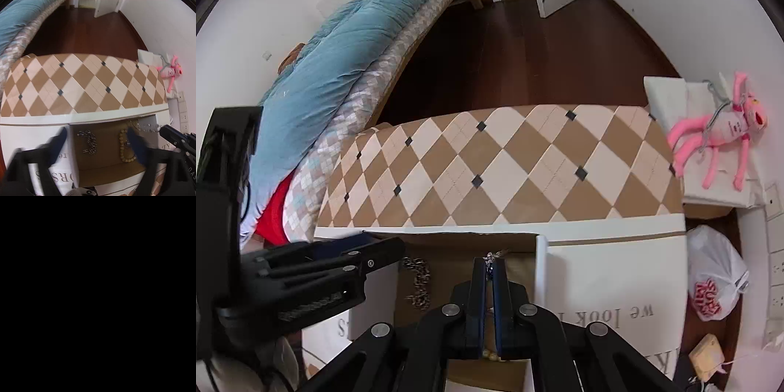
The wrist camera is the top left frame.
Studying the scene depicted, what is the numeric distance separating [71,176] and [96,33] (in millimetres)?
1271

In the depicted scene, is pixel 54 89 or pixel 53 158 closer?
pixel 53 158

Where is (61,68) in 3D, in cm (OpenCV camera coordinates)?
(-9.9, -8.2, 23.1)

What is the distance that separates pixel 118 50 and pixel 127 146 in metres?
0.997

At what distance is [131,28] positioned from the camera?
112.3cm

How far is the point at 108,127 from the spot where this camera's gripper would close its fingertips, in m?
0.089

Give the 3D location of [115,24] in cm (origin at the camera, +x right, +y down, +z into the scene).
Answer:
(28.5, -119.5, 112.5)

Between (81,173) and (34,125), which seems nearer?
(81,173)

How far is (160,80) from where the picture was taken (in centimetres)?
30.0

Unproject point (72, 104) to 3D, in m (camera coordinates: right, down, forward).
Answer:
(-0.060, 0.015, 0.211)

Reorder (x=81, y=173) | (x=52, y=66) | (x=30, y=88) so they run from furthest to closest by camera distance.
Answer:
(x=52, y=66) → (x=30, y=88) → (x=81, y=173)

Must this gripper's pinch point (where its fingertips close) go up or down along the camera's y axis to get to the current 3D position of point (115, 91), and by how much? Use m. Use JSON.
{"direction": "up", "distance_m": 0.059}

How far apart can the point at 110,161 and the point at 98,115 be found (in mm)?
120

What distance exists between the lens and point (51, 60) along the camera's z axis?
0.231 meters

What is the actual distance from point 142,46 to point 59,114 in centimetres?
128.7

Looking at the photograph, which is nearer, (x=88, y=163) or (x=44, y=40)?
(x=88, y=163)

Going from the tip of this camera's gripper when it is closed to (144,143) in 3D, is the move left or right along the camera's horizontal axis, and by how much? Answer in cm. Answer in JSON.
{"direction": "right", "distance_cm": 4.8}

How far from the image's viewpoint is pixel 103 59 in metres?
0.266

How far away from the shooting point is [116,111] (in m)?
0.228

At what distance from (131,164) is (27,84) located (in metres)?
0.343

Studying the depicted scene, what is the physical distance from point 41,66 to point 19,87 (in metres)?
0.088

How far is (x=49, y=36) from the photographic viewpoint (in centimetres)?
80.5

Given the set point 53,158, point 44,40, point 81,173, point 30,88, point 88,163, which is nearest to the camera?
point 53,158

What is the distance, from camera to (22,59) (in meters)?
0.214

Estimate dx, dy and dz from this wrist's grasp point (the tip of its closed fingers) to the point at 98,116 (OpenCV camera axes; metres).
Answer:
(0.004, 0.002, 0.086)

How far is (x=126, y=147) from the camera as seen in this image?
202mm

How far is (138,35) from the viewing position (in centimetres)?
102.9
